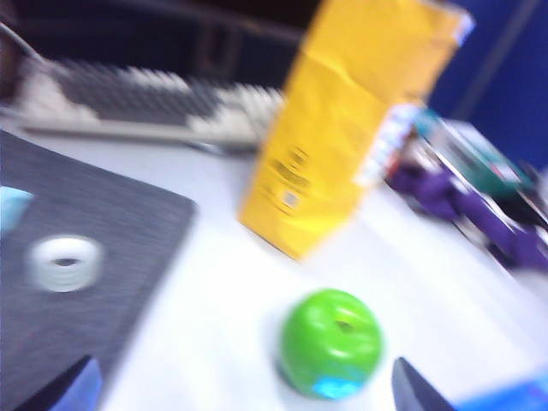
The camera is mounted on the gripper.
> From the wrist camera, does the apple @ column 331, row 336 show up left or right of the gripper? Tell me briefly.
For alignment with the apple @ column 331, row 336, the direction of travel is right.
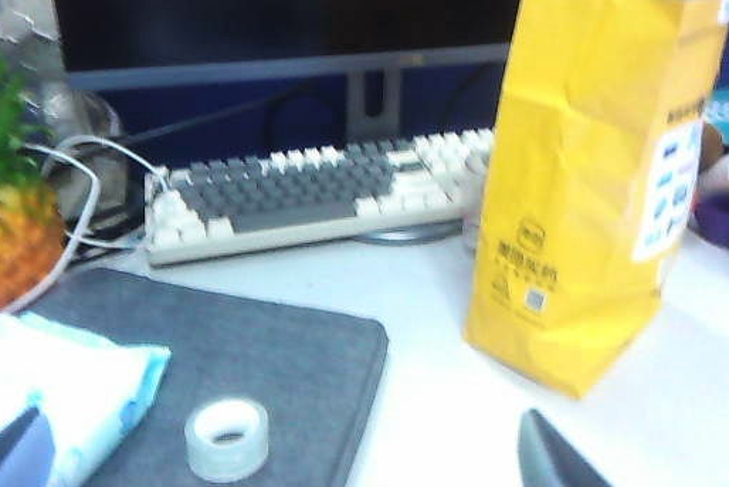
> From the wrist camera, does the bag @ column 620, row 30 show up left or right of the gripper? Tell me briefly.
For alignment with the bag @ column 620, row 30, the direction of travel is right.
